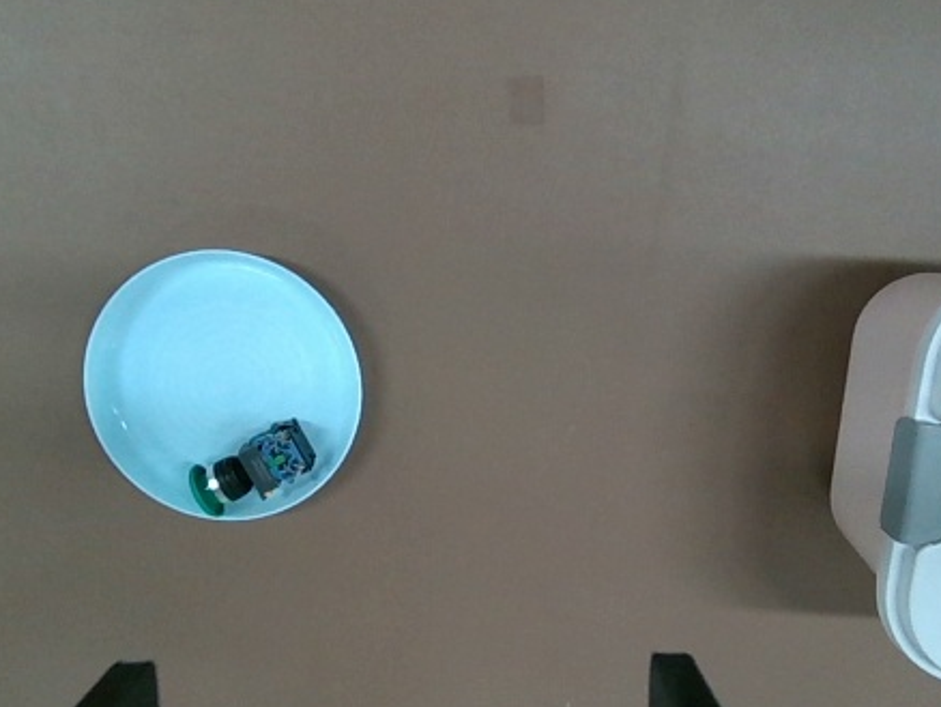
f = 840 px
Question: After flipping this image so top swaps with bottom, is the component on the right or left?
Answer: left

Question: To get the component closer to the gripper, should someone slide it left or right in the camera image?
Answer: right

